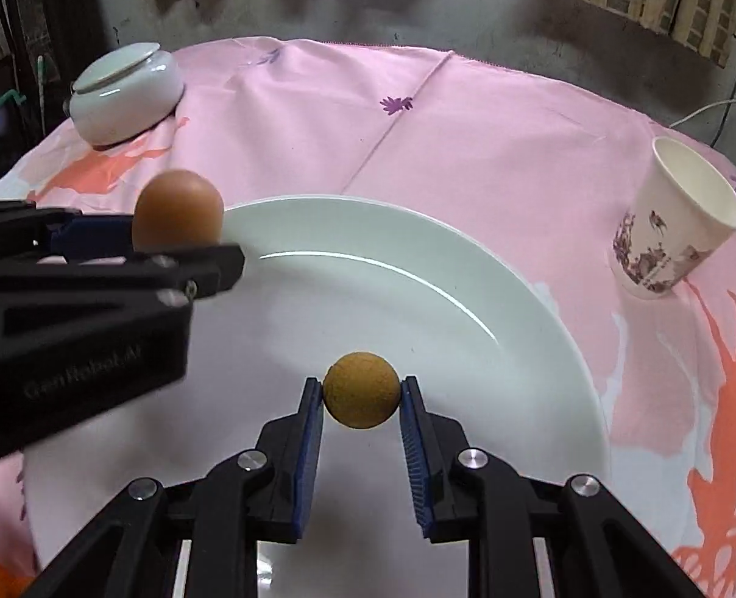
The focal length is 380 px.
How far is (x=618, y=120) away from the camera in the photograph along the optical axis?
0.298 m

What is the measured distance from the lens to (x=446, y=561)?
0.391 ft

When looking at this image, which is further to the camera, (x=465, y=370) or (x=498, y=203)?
(x=498, y=203)

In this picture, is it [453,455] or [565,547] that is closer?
[565,547]

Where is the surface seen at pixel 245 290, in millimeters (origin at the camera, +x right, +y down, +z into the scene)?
(-64, -5, 188)

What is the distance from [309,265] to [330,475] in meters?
0.104

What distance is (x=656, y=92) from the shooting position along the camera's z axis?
574mm

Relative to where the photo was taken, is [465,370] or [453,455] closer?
[453,455]

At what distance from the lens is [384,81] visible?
0.328 m

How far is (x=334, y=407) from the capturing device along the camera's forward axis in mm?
111

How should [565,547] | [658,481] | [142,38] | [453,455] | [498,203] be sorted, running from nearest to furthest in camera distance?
[565,547], [453,455], [658,481], [498,203], [142,38]

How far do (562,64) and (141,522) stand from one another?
3.177ft

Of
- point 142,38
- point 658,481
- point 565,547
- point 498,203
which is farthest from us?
point 142,38

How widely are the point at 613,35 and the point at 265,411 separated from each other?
934mm

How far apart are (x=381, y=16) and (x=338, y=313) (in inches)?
34.72

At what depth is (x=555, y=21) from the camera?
0.576 meters

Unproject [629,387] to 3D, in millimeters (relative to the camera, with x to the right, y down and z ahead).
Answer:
(137, 47, 158)

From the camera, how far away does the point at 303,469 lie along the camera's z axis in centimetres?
7.7

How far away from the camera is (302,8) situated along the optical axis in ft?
2.489

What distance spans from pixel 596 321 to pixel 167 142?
1.223ft

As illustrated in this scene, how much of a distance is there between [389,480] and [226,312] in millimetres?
114

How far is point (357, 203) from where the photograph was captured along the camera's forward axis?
191mm

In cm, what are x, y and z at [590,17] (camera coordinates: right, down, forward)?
(48.2, -60.4, 52.7)
